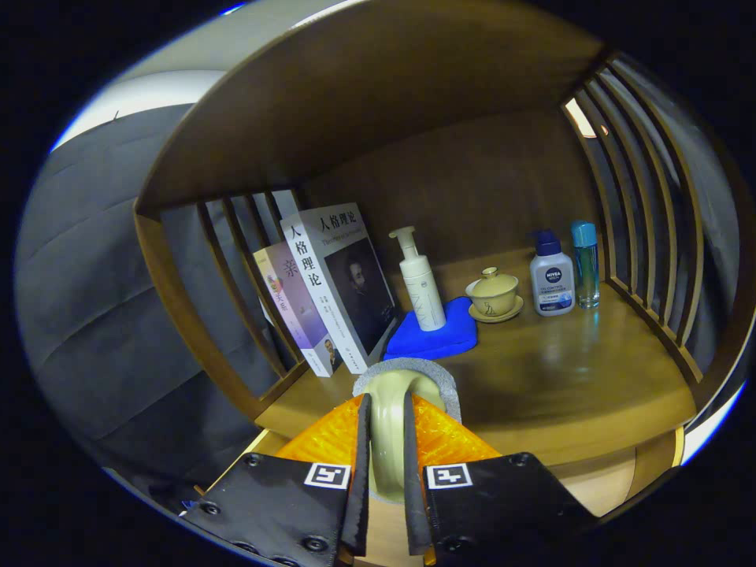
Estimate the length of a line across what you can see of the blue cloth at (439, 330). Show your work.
Real size ~ 13.1 cm
Opposite edges: (388, 343), (475, 321)
Size in pixels = sqrt((475 - 388)**2 + (343 - 321)**2) = 90 px
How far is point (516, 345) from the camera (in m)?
0.30
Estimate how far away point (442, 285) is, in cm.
47.0
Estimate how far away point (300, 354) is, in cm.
41.3
